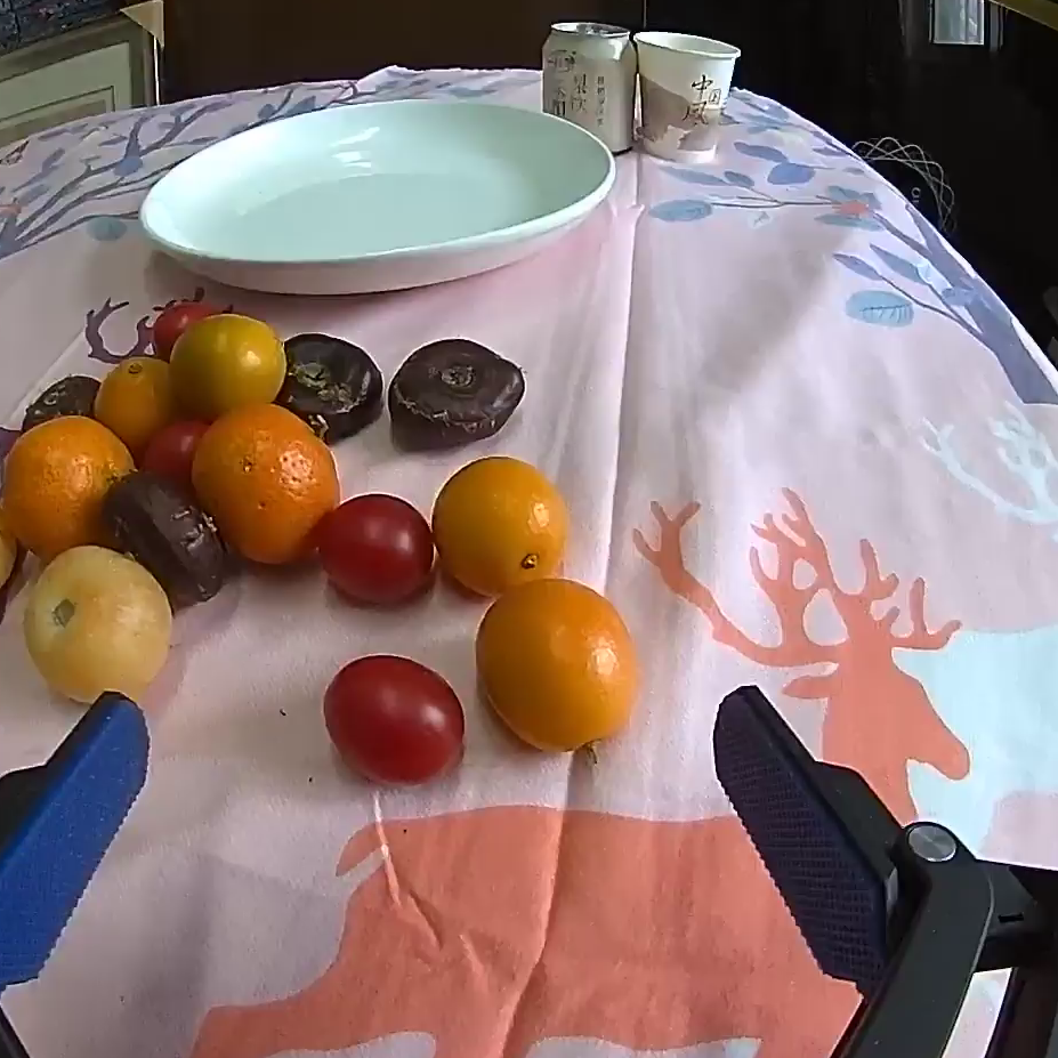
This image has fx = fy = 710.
Someone wants to drag the paper cup to the white plate @ [376, 196]. Do they drag it right or left in the picture?
Left.
Toward the dark passion fruit @ [452, 393] in the image: is the paper cup moved up or down?
Down.
Camera-relative depth: does the white plate @ [376, 196] move closer or farther to get to the dark passion fruit @ [452, 393]?
Closer.
Estimate the width of the dark passion fruit @ [452, 393]: is it below 80mm? Return a boolean.
True
